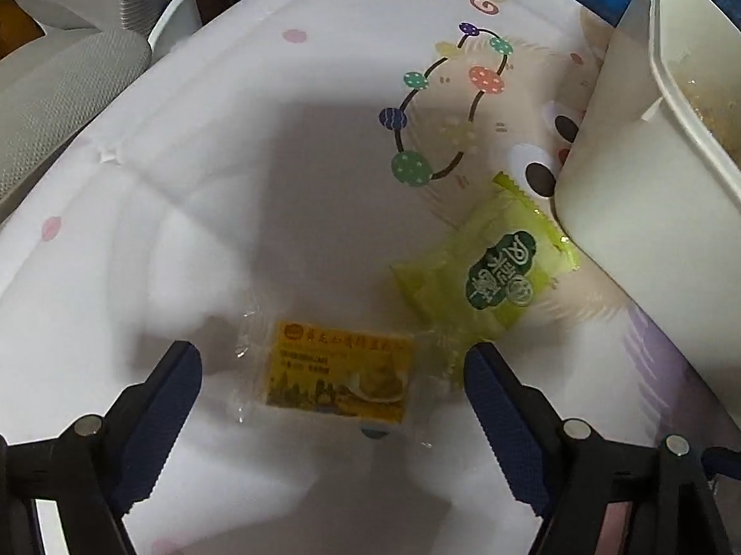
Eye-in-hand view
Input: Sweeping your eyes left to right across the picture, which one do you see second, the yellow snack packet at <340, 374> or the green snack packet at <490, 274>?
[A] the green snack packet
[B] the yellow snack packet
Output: [A] the green snack packet
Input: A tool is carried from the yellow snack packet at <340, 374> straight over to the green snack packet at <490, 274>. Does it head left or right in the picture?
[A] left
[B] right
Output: [B] right
